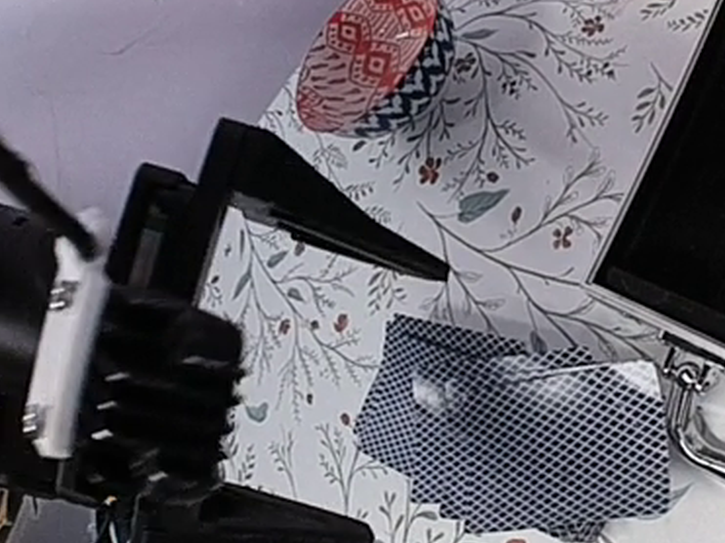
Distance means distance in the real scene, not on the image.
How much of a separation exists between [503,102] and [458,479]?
8.32 inches

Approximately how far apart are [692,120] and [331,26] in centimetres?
26.3

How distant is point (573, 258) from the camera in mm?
296

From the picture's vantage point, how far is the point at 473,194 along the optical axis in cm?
35.7

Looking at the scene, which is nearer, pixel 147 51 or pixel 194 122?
pixel 147 51

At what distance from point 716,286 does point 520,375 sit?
8.2 centimetres

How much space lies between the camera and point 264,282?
0.48 metres

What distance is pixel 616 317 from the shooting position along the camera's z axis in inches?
10.60

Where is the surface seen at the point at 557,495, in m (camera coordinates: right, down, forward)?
(0.072, 0.083, 0.231)

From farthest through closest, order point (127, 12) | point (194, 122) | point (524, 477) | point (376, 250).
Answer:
point (194, 122) → point (127, 12) → point (524, 477) → point (376, 250)

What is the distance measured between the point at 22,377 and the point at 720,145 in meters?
0.27

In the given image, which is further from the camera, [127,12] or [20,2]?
[127,12]

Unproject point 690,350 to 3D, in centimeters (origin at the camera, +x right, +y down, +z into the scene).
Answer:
(11.3, 2.7, 21.0)

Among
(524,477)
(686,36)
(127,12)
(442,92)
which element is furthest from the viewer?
(127,12)

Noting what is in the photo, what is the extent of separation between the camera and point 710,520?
210mm

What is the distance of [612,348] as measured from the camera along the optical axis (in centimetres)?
26.6

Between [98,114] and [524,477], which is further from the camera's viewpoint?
[98,114]

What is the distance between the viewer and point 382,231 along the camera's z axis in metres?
0.21

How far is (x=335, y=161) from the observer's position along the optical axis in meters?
0.47

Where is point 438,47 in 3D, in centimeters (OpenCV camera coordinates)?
(4.0, -12.4, 35.3)

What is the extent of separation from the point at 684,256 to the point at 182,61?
49.1cm

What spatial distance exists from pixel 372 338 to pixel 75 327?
26.8 centimetres

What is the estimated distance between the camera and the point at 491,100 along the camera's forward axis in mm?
372
